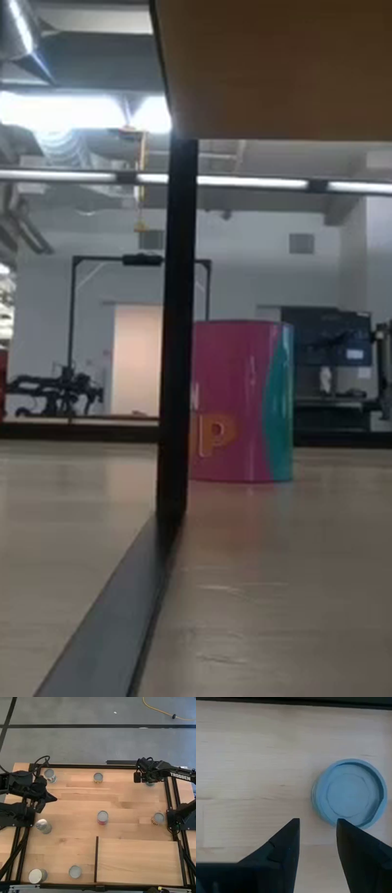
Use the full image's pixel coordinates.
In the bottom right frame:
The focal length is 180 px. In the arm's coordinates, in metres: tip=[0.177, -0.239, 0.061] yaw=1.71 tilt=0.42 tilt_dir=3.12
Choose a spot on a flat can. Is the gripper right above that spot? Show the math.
Flat can: at (350, 799)
Where the gripper would land: (307, 816)
Gap right in the picture ≈ 0.037 m
Gap up in the picture ≈ 0.017 m
Picture right, in the arm's axes = (cos(yaw), sin(yaw)) = (cos(1.71), sin(1.71)) = (-0.139, 0.990)
Picture up, in the arm's axes = (-sin(yaw), cos(yaw)) = (-0.990, -0.139)
Move = gap right * picture right + gap up * picture up = 0.037 * (-0.139, 0.990) + 0.017 * (-0.990, -0.139) = (-0.022, 0.034) m
Target = tip + move = (0.177, -0.239) + (-0.022, 0.034) = (0.155, -0.205) m
Length of the move = sqrt((-0.022)^2 + 0.034^2) = 0.040 m
Lined up (within 0.02 m)? 0.040 >= 0.02, so no
